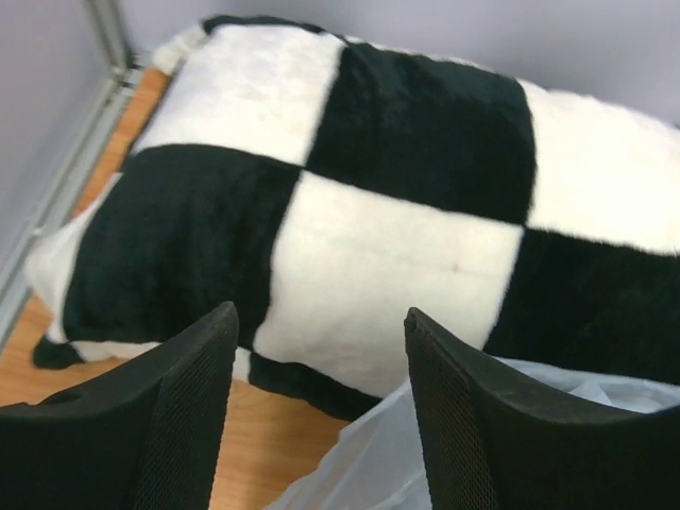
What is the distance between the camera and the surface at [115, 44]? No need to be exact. ~53 centimeters
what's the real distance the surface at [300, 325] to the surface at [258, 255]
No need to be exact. ~5 centimeters
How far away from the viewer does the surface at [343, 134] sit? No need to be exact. ~31 centimeters
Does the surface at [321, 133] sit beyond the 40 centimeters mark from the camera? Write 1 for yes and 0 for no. 0
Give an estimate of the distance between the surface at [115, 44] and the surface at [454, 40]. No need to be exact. ~39 centimeters
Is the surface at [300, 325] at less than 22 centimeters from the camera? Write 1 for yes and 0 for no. 0
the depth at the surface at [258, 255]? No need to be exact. ~29 centimeters
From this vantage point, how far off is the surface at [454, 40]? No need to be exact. ~47 centimeters
